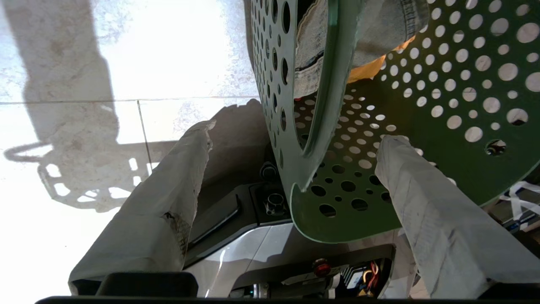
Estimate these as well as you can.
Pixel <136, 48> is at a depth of 16.8 inches.
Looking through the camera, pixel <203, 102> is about 19.9 inches away.
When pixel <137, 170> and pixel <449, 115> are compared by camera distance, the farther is pixel <137, 170>.
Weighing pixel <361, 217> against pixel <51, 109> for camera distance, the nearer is pixel <361, 217>.
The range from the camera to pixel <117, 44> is 16.3 inches.
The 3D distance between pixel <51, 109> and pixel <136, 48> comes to 6.5 inches.
